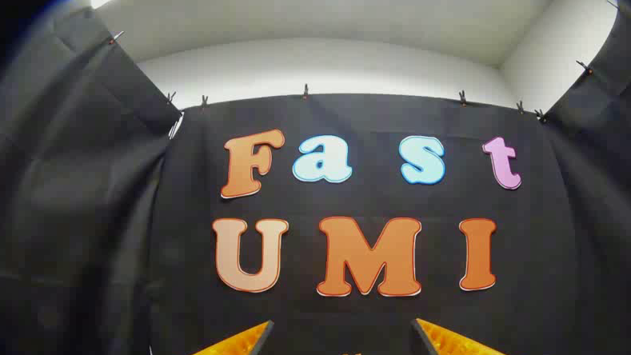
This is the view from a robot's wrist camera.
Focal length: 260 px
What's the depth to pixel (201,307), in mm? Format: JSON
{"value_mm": 738}

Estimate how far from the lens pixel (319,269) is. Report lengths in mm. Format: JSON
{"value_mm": 784}

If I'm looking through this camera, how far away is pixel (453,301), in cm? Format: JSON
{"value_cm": 68.9}

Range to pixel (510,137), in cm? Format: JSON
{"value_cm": 102.8}

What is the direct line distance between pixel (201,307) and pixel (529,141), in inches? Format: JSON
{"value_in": 67.2}

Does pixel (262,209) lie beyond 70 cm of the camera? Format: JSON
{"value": true}

